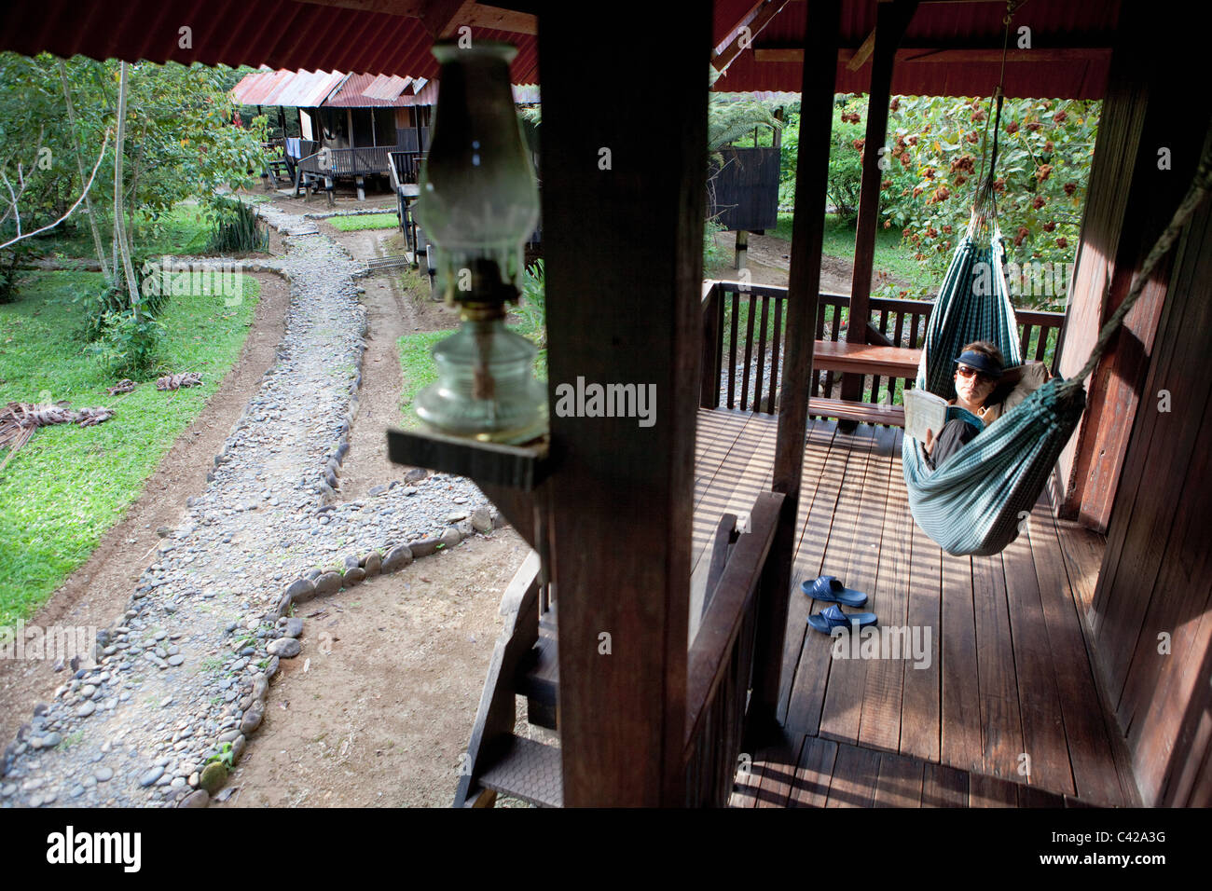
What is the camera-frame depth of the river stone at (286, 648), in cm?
395.1
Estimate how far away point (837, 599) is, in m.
2.928
